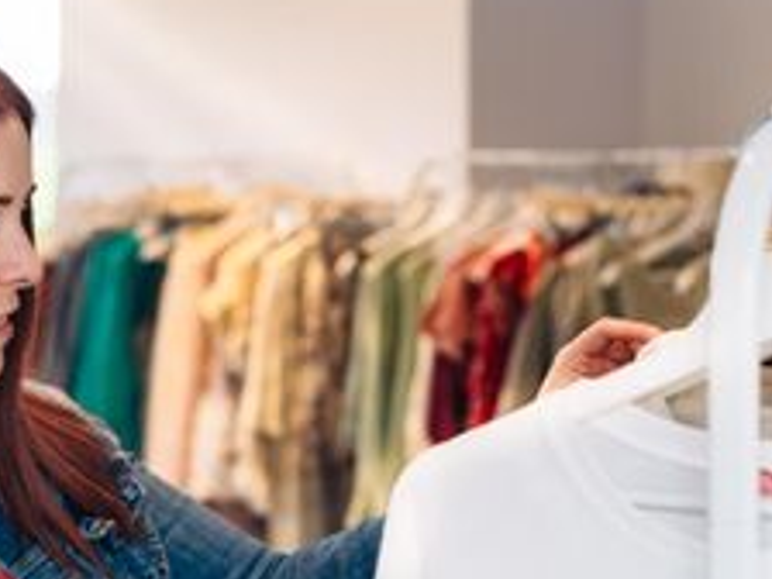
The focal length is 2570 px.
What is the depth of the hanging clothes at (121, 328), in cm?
441.4
